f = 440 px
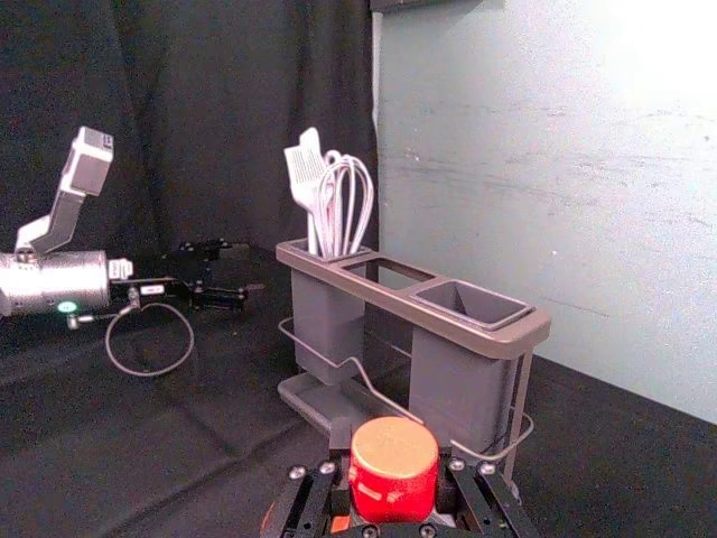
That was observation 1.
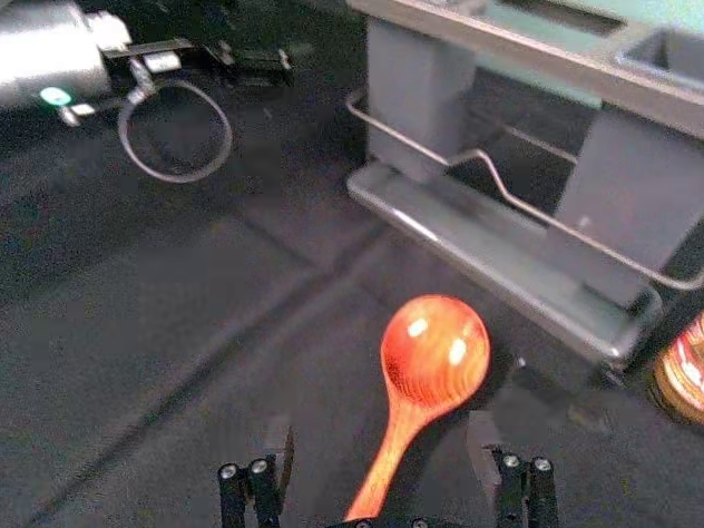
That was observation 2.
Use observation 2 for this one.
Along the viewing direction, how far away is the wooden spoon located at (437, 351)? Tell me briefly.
Roughly 26.9 cm.
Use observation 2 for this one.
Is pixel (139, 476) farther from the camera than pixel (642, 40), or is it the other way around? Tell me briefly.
Pixel (139, 476), I'd say.
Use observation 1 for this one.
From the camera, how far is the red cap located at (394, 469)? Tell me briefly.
About 12.2 cm.
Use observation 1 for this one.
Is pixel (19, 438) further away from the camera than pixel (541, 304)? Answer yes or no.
no
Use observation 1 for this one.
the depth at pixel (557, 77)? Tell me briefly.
Around 71.0 cm.
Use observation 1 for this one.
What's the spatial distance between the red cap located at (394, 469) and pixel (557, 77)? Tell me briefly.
About 76.1 cm, straight-line.
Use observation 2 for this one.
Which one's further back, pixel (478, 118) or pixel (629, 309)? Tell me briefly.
It would be pixel (478, 118).
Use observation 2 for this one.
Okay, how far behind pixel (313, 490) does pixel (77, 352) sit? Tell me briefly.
I'd say 5.5 cm.
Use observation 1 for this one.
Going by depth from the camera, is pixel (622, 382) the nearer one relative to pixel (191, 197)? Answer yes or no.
yes
